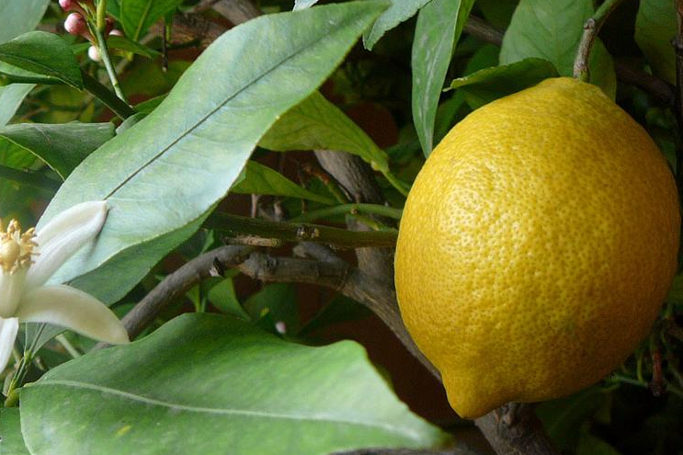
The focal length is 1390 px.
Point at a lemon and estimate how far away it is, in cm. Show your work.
Position in the image: (537, 246)
Opposite edges: (464, 415), (600, 91)
Size in the image = √((600 - 464)² + (415 - 91)²) = 351 px
True size ≈ 8.1 cm
Distance from the camera = focal length × true size / size in the image = 1390 × 8.1 / 351 = 32.1 cm
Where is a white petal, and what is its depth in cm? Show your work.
Position in the image: (73, 312)
Opposite edges: (23, 297), (126, 330)
Size in the image = √((126 - 23)² + (330 - 297)²) = 108 px
True size ≈ 2.5 cm
Distance from the camera = focal length × true size / size in the image = 1390 × 2.5 / 108 = 32.2 cm
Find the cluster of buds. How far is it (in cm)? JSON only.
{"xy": [82, 14], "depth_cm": 42.2}
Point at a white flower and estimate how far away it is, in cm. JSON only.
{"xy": [7, 278], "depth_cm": 32.0}
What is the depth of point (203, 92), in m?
0.297
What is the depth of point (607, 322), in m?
0.316
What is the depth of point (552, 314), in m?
0.312
